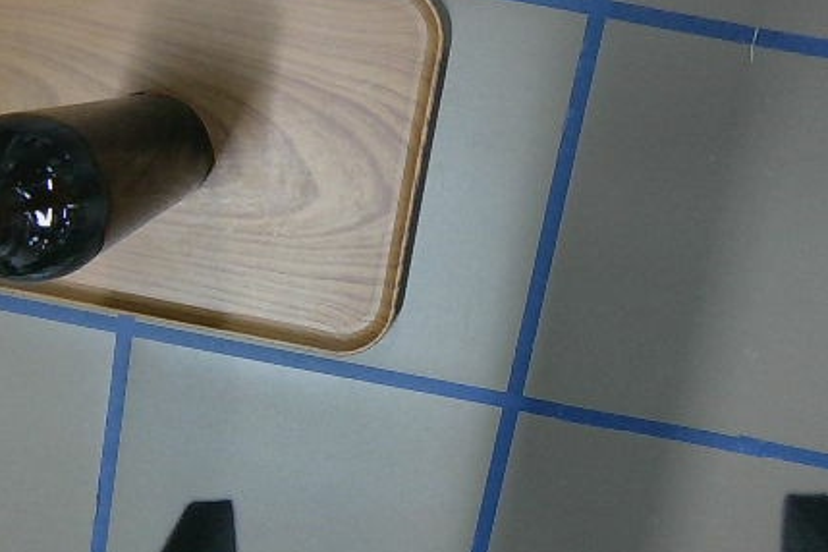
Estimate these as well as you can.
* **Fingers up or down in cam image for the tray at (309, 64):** Up.
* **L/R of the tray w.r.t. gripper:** Left.
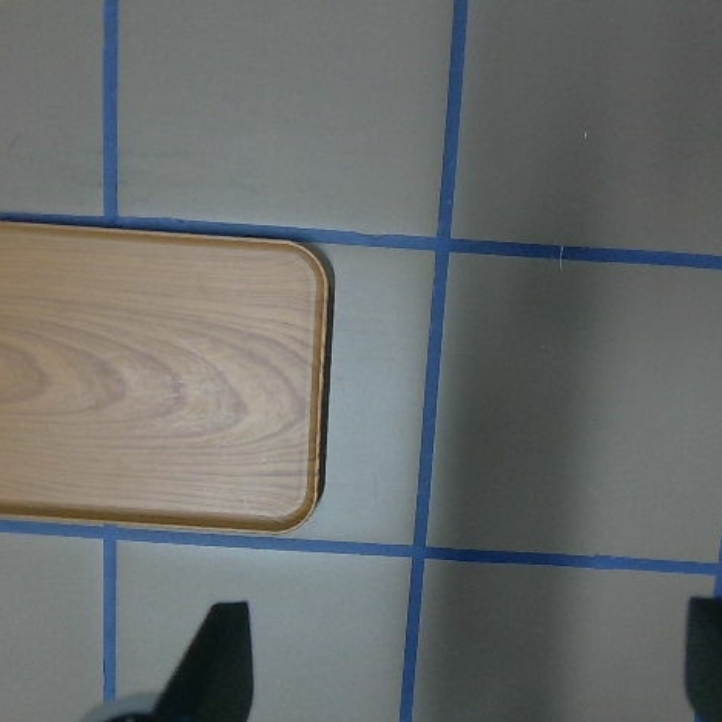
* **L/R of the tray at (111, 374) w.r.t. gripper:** Left.
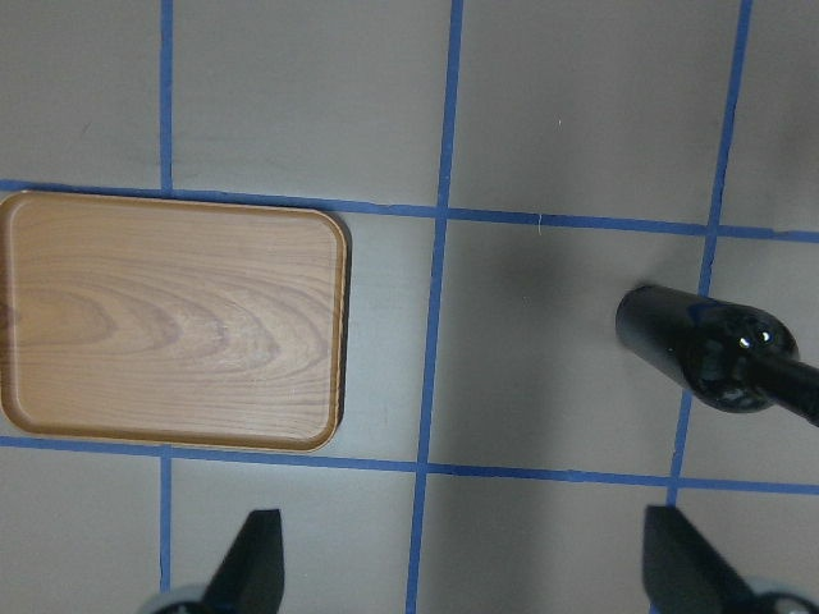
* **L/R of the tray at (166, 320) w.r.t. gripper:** Left.
